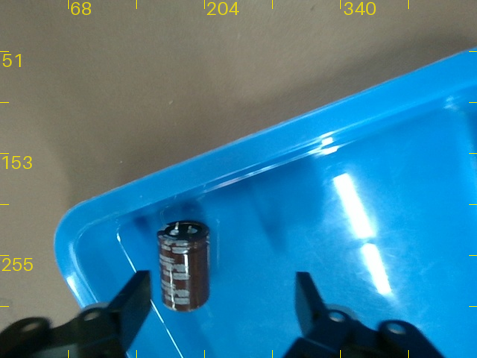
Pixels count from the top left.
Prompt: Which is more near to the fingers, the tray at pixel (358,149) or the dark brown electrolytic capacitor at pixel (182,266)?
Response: The dark brown electrolytic capacitor.

